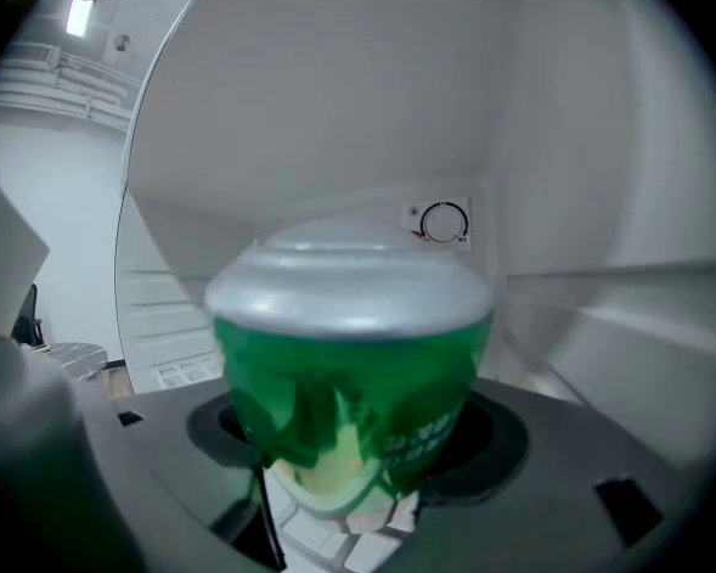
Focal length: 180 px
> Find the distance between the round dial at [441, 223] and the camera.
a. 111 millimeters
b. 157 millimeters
b
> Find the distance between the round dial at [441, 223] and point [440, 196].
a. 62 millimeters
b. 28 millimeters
b
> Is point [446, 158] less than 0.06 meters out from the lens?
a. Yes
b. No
b
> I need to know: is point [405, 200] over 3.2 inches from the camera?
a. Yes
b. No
a
